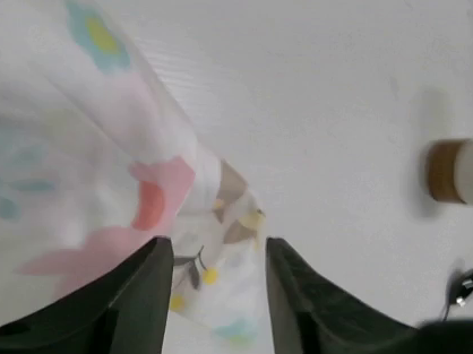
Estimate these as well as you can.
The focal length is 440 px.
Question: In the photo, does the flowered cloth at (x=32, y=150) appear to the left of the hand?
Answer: Yep.

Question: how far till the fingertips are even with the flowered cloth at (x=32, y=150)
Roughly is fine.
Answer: Counting only the direction the gripper points, the flowered cloth at (x=32, y=150) is ahead of the jaw tips by 9cm.

